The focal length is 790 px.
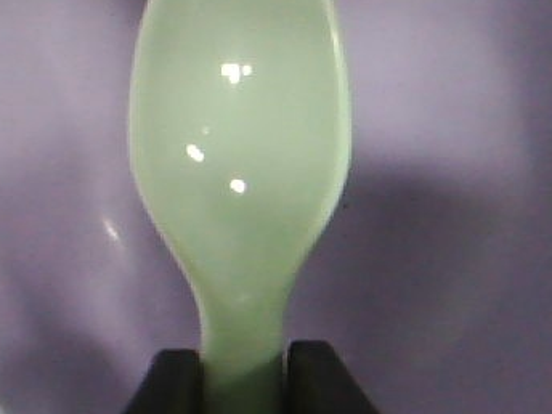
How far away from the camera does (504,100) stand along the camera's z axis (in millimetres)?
157

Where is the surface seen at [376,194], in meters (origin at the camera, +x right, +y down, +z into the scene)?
(0.022, -0.003, 0.171)

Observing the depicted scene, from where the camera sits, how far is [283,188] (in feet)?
0.39

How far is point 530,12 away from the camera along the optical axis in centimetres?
15.1

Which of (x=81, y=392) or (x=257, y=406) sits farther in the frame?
(x=81, y=392)

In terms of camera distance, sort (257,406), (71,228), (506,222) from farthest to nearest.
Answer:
(71,228) → (506,222) → (257,406)

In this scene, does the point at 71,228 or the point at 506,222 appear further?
the point at 71,228

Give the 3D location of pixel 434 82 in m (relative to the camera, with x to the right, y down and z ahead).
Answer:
(0.032, -0.025, 0.163)

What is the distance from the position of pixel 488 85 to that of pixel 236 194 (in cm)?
6.5

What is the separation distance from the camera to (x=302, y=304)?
7.02 inches

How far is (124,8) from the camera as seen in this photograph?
0.558 feet

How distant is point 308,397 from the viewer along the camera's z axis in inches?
3.92

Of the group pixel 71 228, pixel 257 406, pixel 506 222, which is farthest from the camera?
pixel 71 228

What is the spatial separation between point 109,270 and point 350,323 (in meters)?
0.06

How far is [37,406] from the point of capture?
0.512 ft

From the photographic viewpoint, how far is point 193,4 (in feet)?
0.39

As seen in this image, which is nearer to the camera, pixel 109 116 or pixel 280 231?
pixel 280 231

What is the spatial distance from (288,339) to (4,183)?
0.232 ft

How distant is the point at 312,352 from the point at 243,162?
30 millimetres

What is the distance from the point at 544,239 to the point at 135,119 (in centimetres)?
7.6

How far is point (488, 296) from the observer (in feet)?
0.51

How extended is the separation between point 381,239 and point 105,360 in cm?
6.5

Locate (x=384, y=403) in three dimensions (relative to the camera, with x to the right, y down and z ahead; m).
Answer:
(0.021, 0.038, 0.155)
